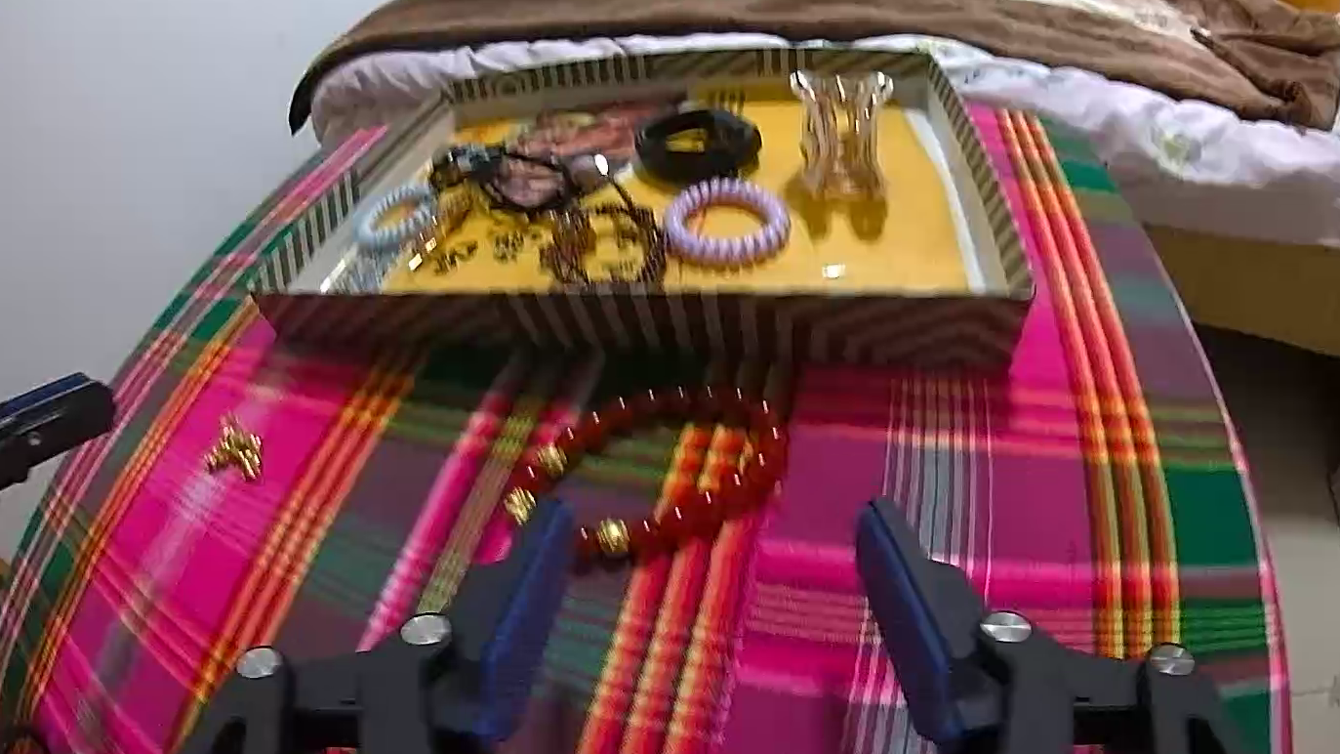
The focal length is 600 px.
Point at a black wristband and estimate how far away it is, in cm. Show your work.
Pixel: (733, 143)
Edges: (637, 157), (760, 133)
Apparent size = sqrt((760 - 637)**2 + (157 - 133)**2) = 125 px
Physical size ~ 6.1 cm
Distance from the camera = focal length * physical size / apparent size = 600 * 6.1 / 125 = 29.3 cm
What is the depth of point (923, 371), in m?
0.194
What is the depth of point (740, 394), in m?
0.191
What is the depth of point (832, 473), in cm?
17.2
